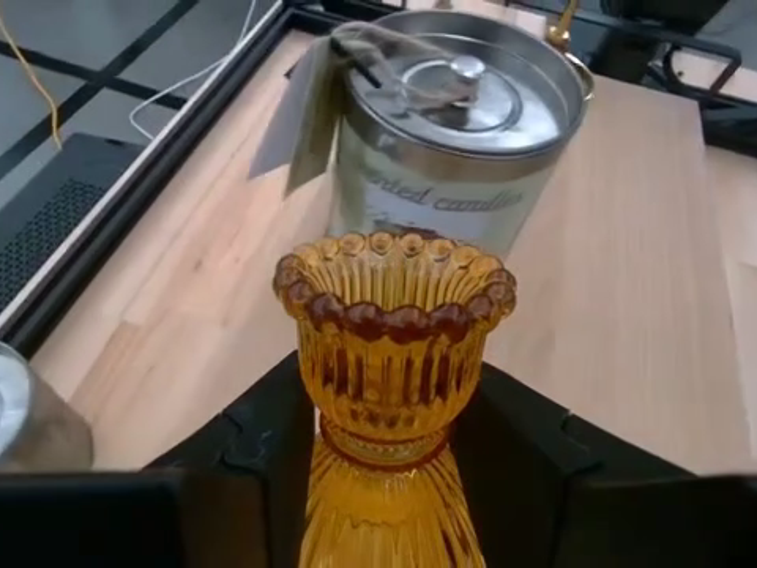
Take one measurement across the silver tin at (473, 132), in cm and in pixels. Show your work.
True size ~ 6.6 cm
Endpoints: (342, 115), (564, 144)
Size in the image = sqrt((564 - 342)**2 + (144 - 115)**2) = 224 px
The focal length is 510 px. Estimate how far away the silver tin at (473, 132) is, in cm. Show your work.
Depth = focal length * true size / size in the image = 510 * 6.6 / 224 = 15.0 cm
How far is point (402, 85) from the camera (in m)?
0.155
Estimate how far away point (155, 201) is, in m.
0.429
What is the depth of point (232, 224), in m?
0.421
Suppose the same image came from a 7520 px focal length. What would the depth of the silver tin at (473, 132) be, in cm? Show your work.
Depth = focal length * true size / size in the image = 7520 * 6.6 / 224 = 221.6 cm
